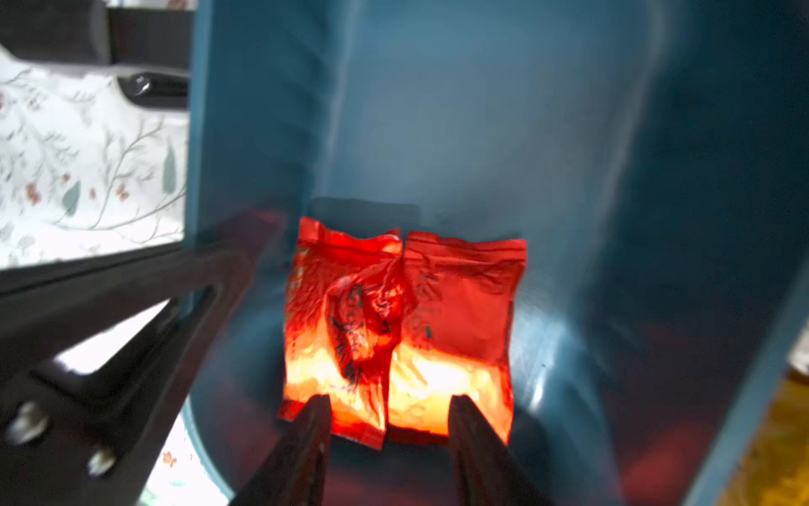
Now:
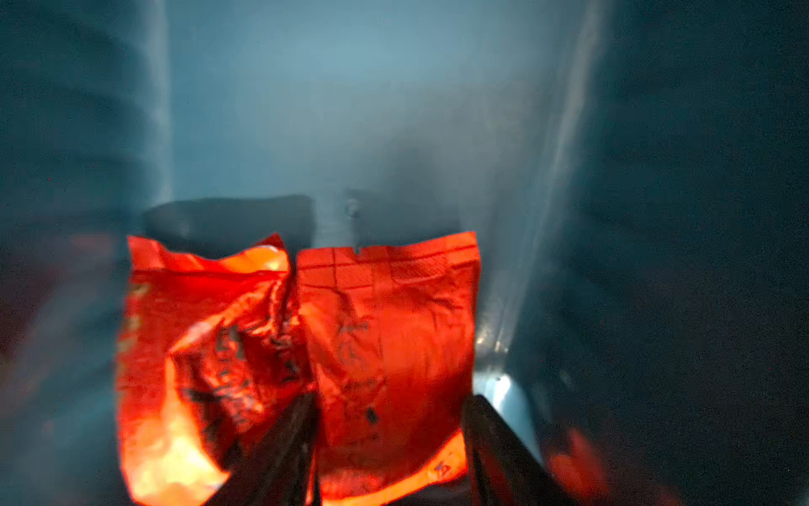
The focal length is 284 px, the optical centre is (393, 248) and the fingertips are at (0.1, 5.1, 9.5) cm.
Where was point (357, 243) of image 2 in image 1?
[443, 234]
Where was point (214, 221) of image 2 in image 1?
[353, 213]
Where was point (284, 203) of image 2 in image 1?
[399, 208]
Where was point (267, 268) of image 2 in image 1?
[388, 250]
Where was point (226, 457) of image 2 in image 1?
[345, 370]
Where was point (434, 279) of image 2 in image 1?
[489, 264]
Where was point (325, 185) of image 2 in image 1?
[426, 198]
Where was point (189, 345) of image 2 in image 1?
[337, 289]
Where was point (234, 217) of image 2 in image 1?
[366, 213]
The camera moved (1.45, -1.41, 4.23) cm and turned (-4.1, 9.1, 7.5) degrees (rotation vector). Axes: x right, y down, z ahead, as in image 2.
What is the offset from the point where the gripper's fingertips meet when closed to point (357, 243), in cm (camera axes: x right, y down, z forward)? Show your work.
In image 1: (443, 234)
Lens distortion: small
Without the rotation = (443, 234) rotated by (4.1, -9.1, -7.5) degrees = (394, 210)
Shift in x = 394 - 357 = 37 px
Pixels from centre = 394 - 393 = 1 px
Depth = (focal length * move right - pixels from centre * move ahead) / shift = (284 * 1.45 - 1 * 4.23) / 37 = (411.8 - 4.23) / 37 = 407.57 / 37 = 11.0 cm
Right of the camera = (x - centre x) * depth / focal length = (357 - 393) * 11.0 / 284 = -1.4 cm
Down from the camera = (y - centre y) * depth / focal length = (243 - 248) * 11.0 / 284 = -0.2 cm
From the fingertips = (right, down, depth) - fingertips = (-1.4, -0.2, 11.0) - (0.1, 5.1, 9.5) = (-1.5, -5.3, 1.5) cm
Would the fingertips close on that exact spot? no
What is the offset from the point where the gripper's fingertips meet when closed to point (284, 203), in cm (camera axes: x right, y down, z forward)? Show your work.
In image 1: (399, 208)
Lens distortion: small
Without the rotation = (399, 208) rotated by (4.1, -9.1, -7.5) degrees = (347, 189)
Shift in x = 347 - 284 = 63 px
Pixels from centre = 347 - 393 = -46 px
Depth = (focal length * move right - pixels from centre * move ahead) / shift = (284 * 1.45 - (-46) * 4.23) / 63 = (411.8 - (-194.58)) / 63 = 606.38 / 63 = 9.6 cm
Right of the camera = (x - centre x) * depth / focal length = (284 - 393) * 9.6 / 284 = -3.7 cm
Down from the camera = (y - centre y) * depth / focal length = (203 - 248) * 9.6 / 284 = -1.5 cm
From the fingertips = (right, down, depth) - fingertips = (-3.7, -1.5, 9.6) - (0.1, 5.1, 9.5) = (-3.8, -6.6, 0.1) cm
Would the fingertips close on that exact spot? no
